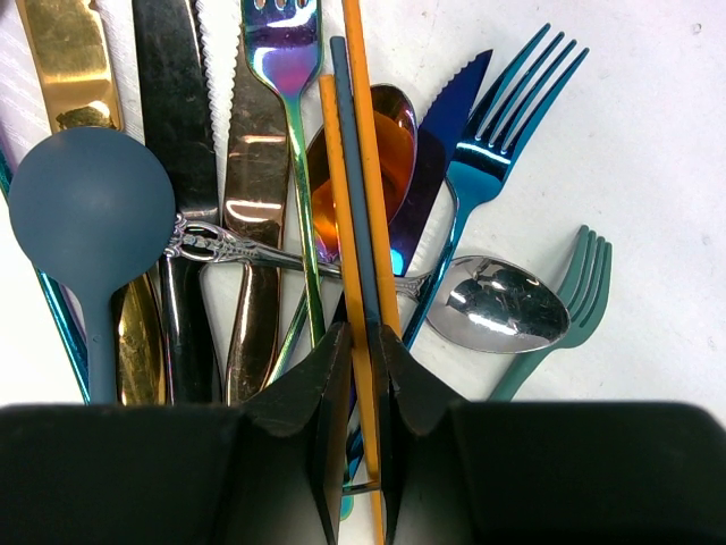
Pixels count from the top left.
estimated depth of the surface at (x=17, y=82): 0.121m.
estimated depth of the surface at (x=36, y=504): 0.030m.
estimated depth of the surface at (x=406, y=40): 0.143m.
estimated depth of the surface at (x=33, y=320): 0.136m.
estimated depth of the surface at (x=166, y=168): 0.132m.
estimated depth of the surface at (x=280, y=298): 0.152m.
